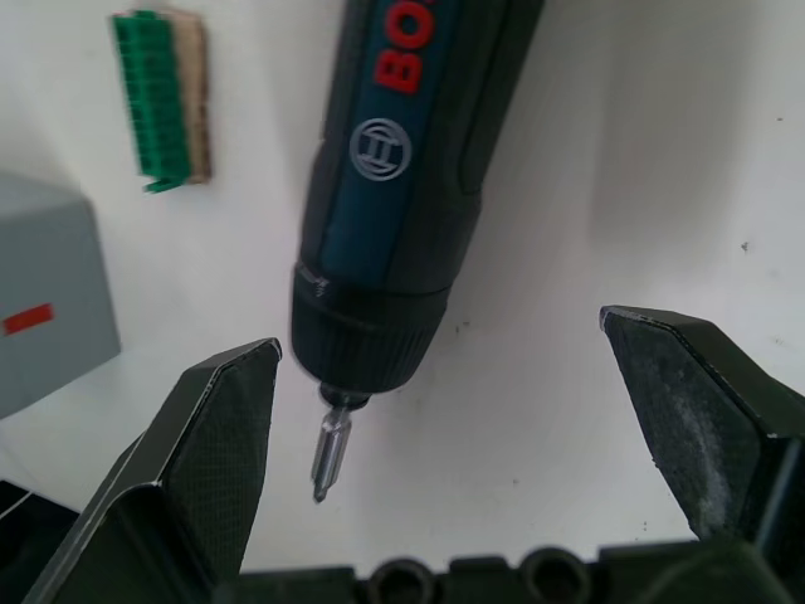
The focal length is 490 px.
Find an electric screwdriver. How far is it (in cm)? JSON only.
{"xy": [425, 76], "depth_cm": 9.1}
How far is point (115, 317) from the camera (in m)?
0.221
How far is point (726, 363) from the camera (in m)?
0.070
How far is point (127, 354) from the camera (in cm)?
22.8
